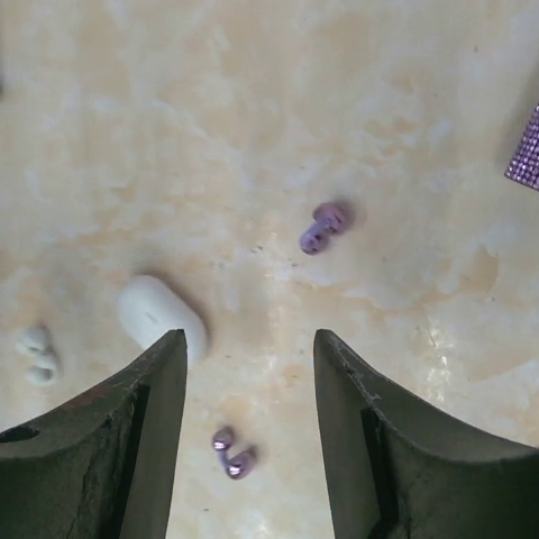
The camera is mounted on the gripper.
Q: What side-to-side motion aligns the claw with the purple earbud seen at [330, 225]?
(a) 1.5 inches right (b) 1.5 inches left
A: (a)
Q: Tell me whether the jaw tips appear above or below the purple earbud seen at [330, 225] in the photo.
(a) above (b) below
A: (b)
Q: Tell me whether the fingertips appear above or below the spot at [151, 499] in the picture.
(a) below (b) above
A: (b)
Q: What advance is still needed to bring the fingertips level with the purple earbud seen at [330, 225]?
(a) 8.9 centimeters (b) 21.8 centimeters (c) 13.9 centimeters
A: (a)
